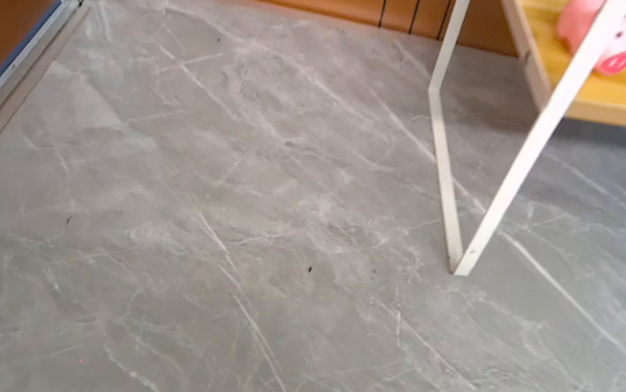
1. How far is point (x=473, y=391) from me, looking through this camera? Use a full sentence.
Point (x=473, y=391) is at a depth of 29.7 cm.
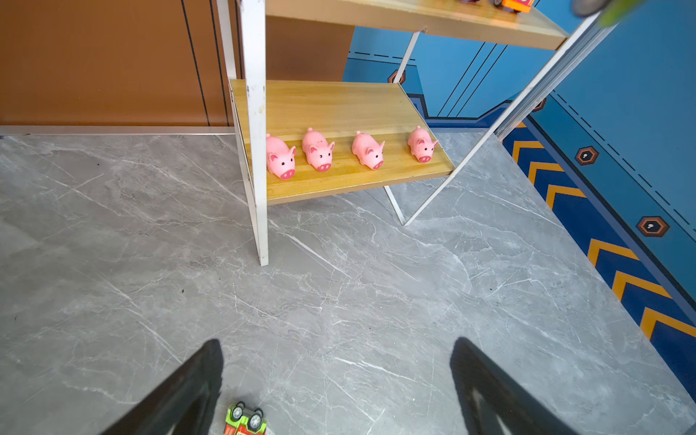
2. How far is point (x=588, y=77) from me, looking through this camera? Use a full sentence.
Point (x=588, y=77) is at a depth of 61.1 cm.
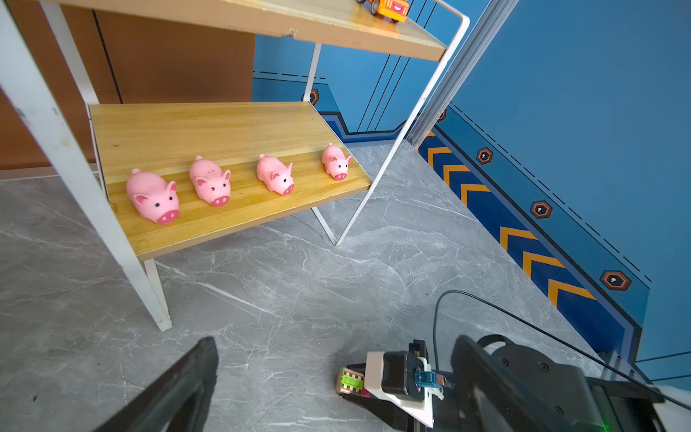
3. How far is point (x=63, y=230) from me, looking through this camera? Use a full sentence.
Point (x=63, y=230) is at a depth of 33.1 cm.
